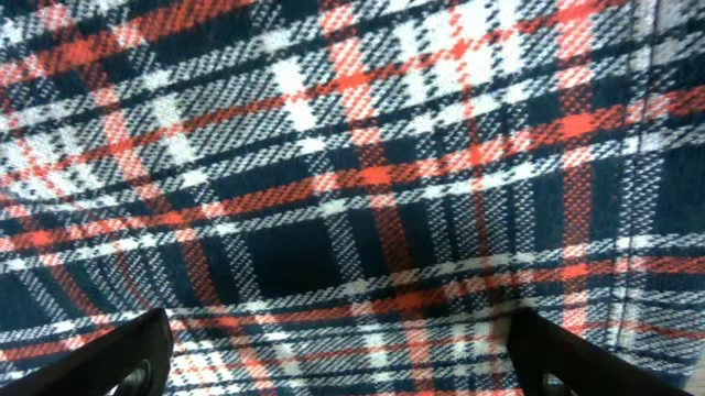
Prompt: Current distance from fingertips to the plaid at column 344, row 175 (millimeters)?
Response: 44

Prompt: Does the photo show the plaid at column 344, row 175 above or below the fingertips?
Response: above

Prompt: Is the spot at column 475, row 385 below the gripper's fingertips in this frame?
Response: yes

